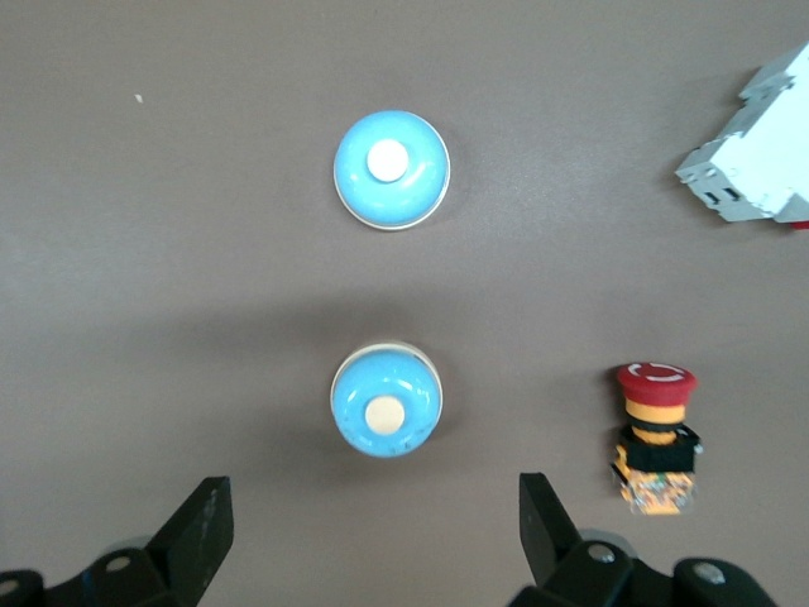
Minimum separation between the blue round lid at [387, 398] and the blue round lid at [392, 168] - 63 millimetres
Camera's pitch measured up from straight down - 6°
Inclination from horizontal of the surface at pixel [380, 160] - 2°
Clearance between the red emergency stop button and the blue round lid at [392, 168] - 134 millimetres
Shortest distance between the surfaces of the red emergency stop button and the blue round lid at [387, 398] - 97 millimetres
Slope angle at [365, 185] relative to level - 26°
